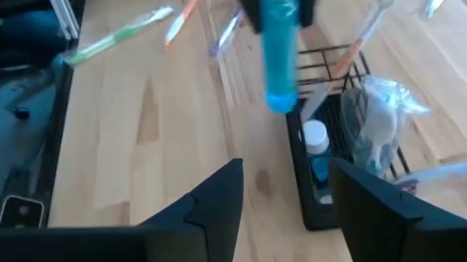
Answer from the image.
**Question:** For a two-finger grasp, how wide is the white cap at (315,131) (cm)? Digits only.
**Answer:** 1.7

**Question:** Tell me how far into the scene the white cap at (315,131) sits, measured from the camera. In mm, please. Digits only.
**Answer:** 217

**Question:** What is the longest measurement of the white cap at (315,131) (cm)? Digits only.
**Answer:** 2.8

